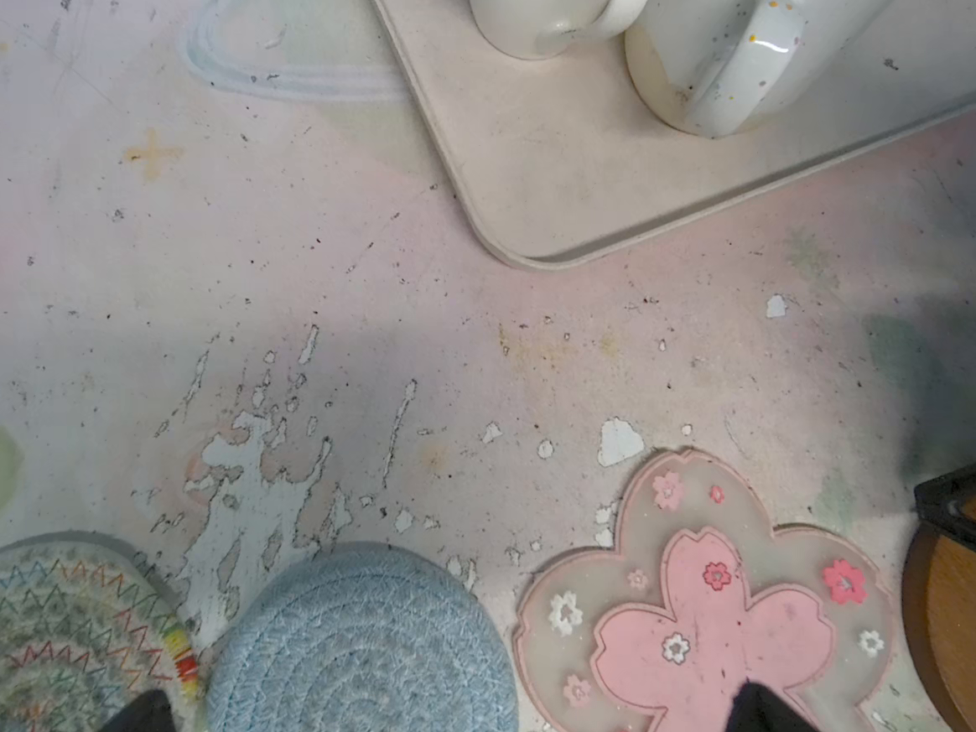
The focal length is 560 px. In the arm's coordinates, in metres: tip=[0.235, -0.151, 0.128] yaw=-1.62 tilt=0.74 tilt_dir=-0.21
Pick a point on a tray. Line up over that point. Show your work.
Tray: at (578, 176)
Where the gripper would land: (399, 616)
Gap right in the picture ≈ 0.079 m
Gap up in the picture ≈ 0.176 m
Picture right, in the arm's axes = (cos(yaw), sin(yaw)) = (cos(-1.62), sin(-1.62)) = (-0.049, -0.999)
Picture up, in the arm's axes = (-sin(yaw), cos(yaw)) = (0.999, -0.049)
Move = gap right · picture right + gap up · picture up = 0.079 · (-0.049, -0.999) + 0.176 · (0.999, -0.049) = (0.172, -0.088) m
New position = tip + move = (0.235, -0.151) + (0.172, -0.088) = (0.407, -0.239) m
Length of the move = √(0.172² + (-0.088)²) = 0.193 m
Lined up already (within 0.02 m)? 0.193 ≥ 0.02, so no
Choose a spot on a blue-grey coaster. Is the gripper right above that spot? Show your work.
Blue-grey coaster: at (360, 697)
Where the gripper would land: (399, 616)
Gap right in the picture ≈ -0.013 m
Gap up in the picture ≈ -0.025 m
Picture right, in the arm's axes = (cos(yaw), sin(yaw)) = (cos(-1.62), sin(-1.62)) = (-0.049, -0.999)
Picture up, in the arm's axes = (-sin(yaw), cos(yaw)) = (0.999, -0.049)
Move = gap right · picture right + gap up · picture up = -0.013 · (-0.049, -0.999) + (-0.025) · (0.999, -0.049) = (-0.024, 0.014) m
New position = tip + move = (0.235, -0.151) + (-0.024, 0.014) = (0.211, -0.137) m
Length of the move = √((-0.024)² + 0.014²) = 0.028 m
Lined up (within 0.02 m)? 0.028 ≥ 0.02, so no
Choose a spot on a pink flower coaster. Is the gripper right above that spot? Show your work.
Pink flower coaster: at (718, 602)
Where the gripper would land: (399, 616)
Gap right in the picture ≈ 0.128 m
Gap up in the picture ≈ 0.001 m
Picture right, in the arm's axes = (cos(yaw), sin(yaw)) = (cos(-1.62), sin(-1.62)) = (-0.049, -0.999)
Picture up, in the arm's axes = (-sin(yaw), cos(yaw)) = (0.999, -0.049)
Move = gap right · picture right + gap up · picture up = 0.128 · (-0.049, -0.999) + 0.001 · (0.999, -0.049) = (-0.005, -0.128) m
New position = tip + move = (0.235, -0.151) + (-0.005, -0.128) = (0.230, -0.279) m
Length of the move = √((-0.005)² + (-0.128)²) = 0.128 m
Lined up (within 0.02 m)? 0.128 ≥ 0.02, so no
